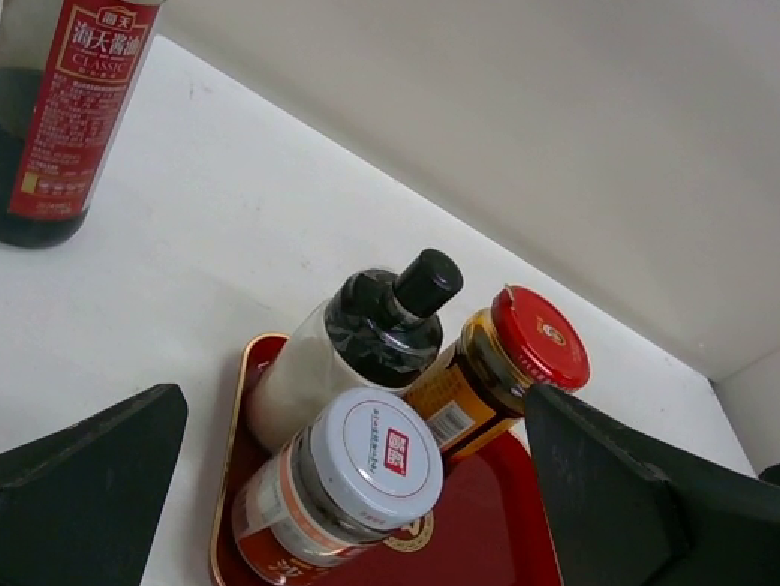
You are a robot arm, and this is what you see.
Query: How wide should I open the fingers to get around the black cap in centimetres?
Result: 3.0
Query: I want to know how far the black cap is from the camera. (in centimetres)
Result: 25.6
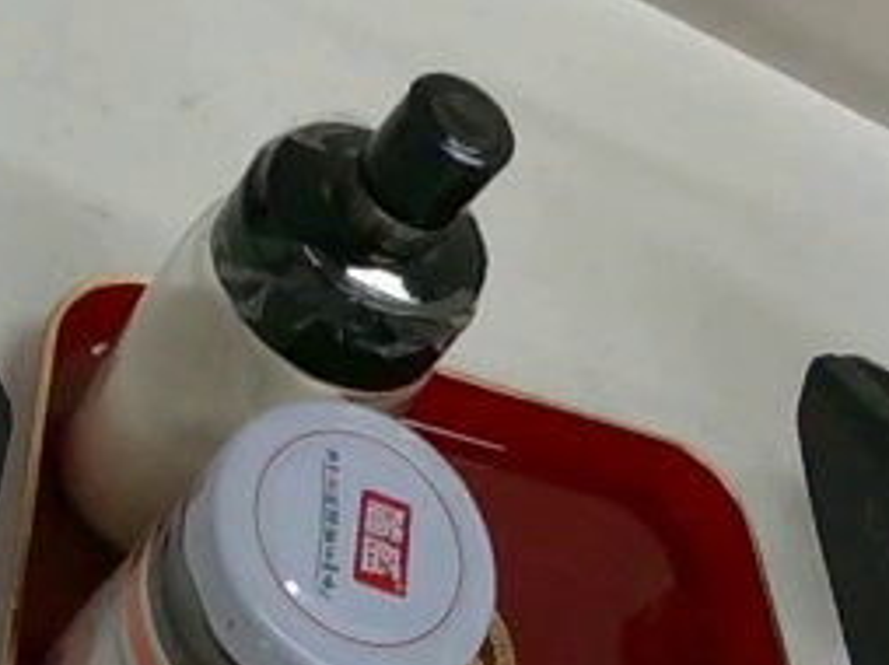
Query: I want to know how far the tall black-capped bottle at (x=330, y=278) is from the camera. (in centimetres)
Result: 27.2
